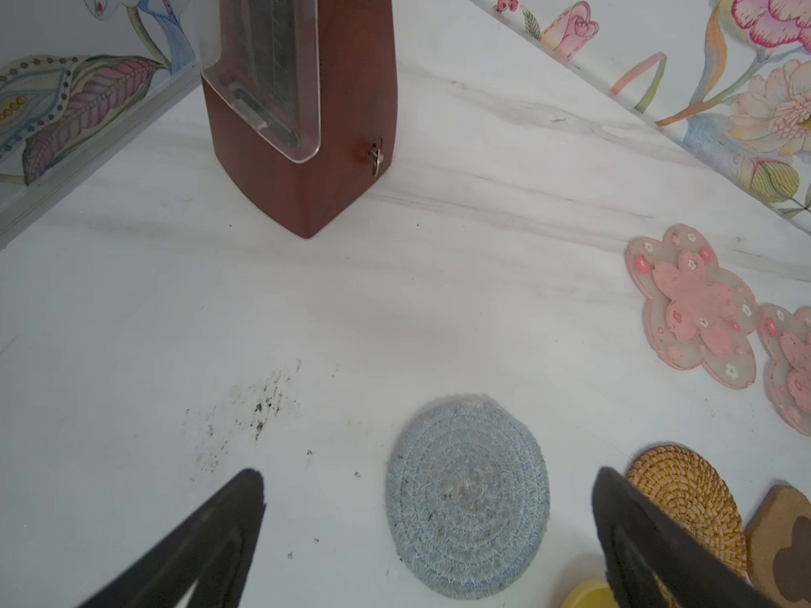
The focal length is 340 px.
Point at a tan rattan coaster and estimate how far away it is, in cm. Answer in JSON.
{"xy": [678, 480], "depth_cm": 25.6}
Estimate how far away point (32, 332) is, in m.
0.188
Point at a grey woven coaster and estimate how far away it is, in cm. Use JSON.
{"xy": [465, 476], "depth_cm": 22.3}
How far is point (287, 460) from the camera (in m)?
0.200
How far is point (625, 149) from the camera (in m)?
0.376
